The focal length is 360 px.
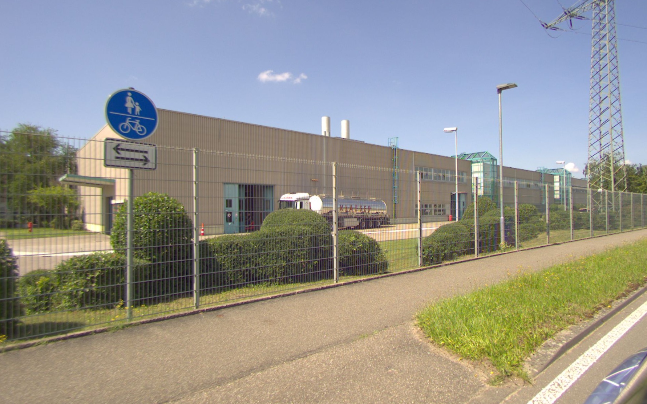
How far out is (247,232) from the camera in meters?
8.58

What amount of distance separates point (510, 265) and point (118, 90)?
814cm

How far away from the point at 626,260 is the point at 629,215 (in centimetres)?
1512

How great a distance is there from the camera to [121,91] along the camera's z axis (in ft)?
14.1

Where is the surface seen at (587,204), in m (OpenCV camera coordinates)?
(11.25, 0.10, 15.31)

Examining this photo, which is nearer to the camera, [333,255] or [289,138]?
[333,255]

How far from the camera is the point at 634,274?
6602 mm

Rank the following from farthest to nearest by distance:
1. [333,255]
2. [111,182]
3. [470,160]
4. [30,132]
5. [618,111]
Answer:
[470,160] → [618,111] → [111,182] → [333,255] → [30,132]

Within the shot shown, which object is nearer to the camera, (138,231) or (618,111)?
(138,231)

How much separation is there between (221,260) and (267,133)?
2969 centimetres

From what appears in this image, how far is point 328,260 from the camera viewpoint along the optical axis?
9.85 meters

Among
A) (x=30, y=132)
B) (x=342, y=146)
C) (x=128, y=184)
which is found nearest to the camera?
(x=30, y=132)

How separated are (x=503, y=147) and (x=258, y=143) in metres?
27.7

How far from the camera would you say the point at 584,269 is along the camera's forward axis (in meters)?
6.79

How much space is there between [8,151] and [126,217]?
11.4 feet

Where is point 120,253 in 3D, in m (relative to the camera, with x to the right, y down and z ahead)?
(-4.03, 0.98, 7.18)

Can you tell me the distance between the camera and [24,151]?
3683mm

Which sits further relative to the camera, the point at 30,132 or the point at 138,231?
the point at 138,231

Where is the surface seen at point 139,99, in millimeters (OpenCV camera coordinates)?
(-2273, -1217, 4455)

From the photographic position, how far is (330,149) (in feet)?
137

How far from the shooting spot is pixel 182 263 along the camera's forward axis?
25.8 feet

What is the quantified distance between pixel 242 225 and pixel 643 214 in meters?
26.2

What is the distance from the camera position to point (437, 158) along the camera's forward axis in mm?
56814
